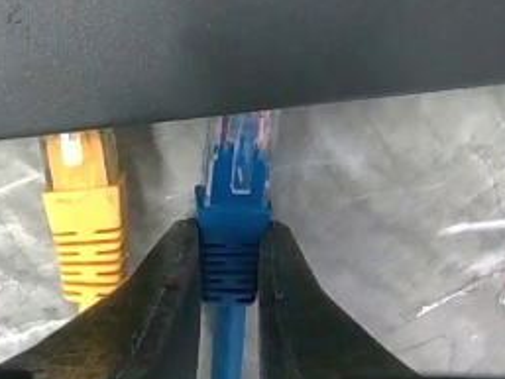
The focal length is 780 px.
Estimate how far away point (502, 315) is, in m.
0.16
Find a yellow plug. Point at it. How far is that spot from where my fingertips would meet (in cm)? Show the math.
Where the fingertips would meet: at (228, 241), depth ≈ 14.9 cm
Yellow plug: at (87, 207), depth ≈ 13.2 cm
Ahead = object depth - fingertip depth = 13.2 - 14.9 = -1.7 cm
Right of the fingertips ≈ -2.3 cm
Down from the fingertips ≈ -0.8 cm
Straight-line distance = sqrt(ahead^2 + right^2 + down^2) = sqrt((-1.7)^2 + (-2.3)^2 + (-0.8)^2) = 3.0 cm
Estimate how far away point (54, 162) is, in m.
0.13
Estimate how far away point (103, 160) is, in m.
0.13
